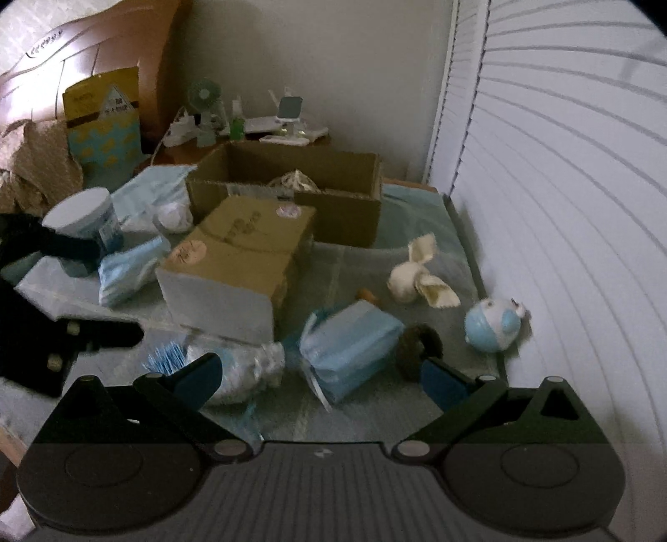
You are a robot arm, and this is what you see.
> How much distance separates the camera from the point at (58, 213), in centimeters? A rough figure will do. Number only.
27
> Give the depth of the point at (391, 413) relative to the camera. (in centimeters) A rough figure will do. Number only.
20
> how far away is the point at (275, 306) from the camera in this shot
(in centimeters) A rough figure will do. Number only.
21
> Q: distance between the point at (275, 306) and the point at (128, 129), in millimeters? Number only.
915
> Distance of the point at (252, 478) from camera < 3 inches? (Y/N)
Y
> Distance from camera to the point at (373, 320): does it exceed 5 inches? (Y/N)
Y
